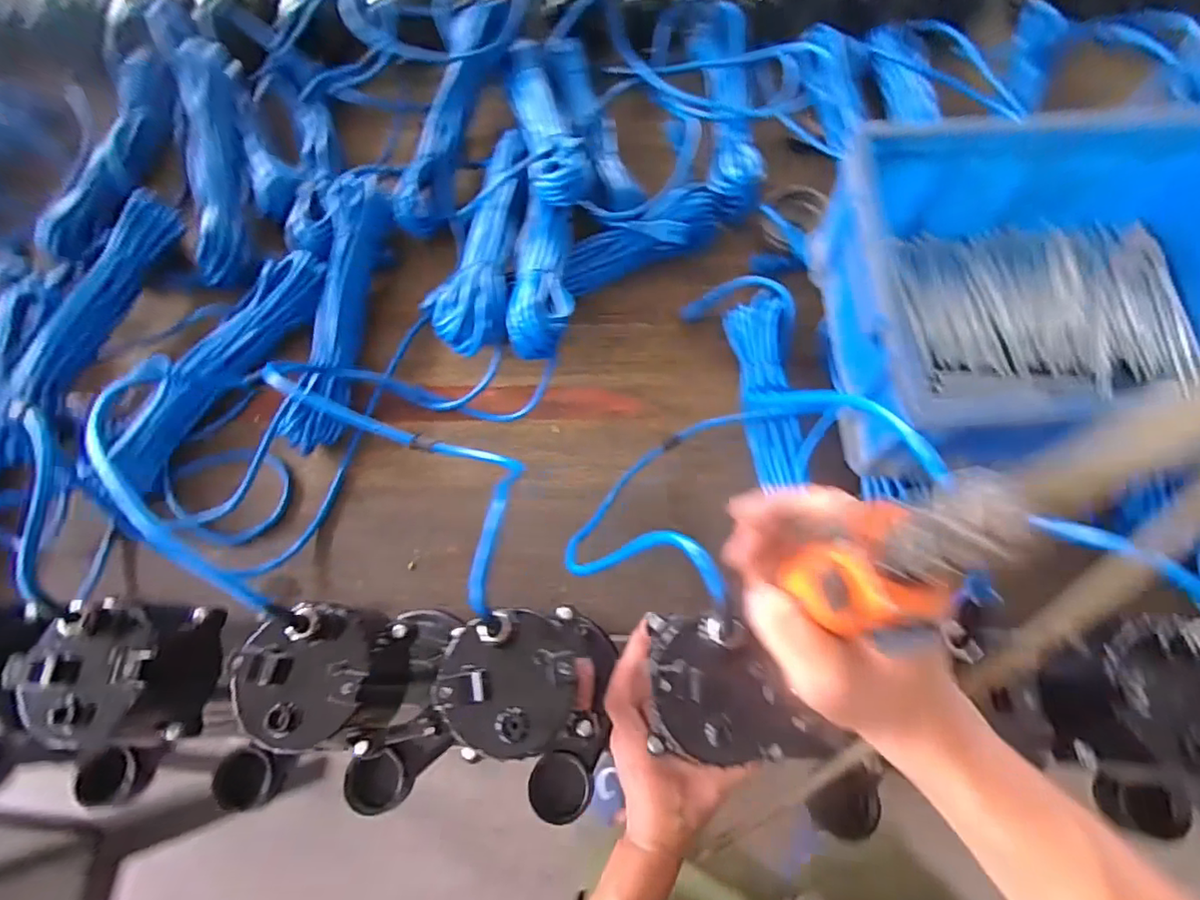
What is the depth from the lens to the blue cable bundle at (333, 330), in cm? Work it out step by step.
Edge pixels: (367, 173), (307, 454)
Real span parallel to the image plane ≈ 34.2 cm
Span in the image = √((367 − 307)² + (454 − 173)²) = 287 px
Focal length ≈ 580 px
Distance from the camera = focal length × real span ÷ span in the image = 580 × 34.2 ÷ 287 = 69.1 cm
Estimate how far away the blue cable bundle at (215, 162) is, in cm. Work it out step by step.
Edge pixels: (200, 36), (230, 286)
Real span parallel to the image plane ≈ 32.9 cm
Span in the image = √((230 − 200)² + (286 − 36)²) = 252 px
Distance from the camera = focal length × real span ÷ span in the image = 580 × 32.9 ÷ 252 = 75.7 cm
